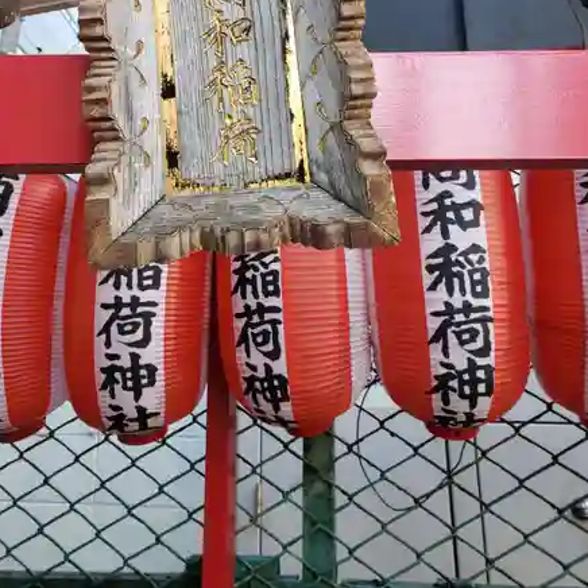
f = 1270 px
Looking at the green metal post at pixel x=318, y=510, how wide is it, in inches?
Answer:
Around 2.2 inches.
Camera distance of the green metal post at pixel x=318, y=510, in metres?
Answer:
Around 2.422 metres.
